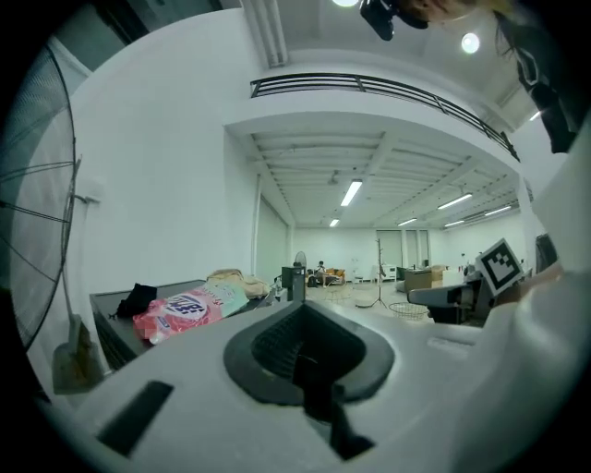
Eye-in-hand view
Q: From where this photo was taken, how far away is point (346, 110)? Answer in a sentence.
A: From the lens, point (346, 110) is about 1.07 m away.
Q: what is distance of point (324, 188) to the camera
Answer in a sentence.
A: The camera depth at point (324, 188) is 3.23 m.
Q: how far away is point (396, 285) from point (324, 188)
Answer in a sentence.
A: The distance separating point (324, 188) and point (396, 285) is roughly 4.13 m.
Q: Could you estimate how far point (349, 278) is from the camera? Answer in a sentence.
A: Point (349, 278) is at a depth of 5.34 m.
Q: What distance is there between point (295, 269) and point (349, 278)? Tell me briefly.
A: Straight-line distance, point (295, 269) to point (349, 278): 3.42 m.
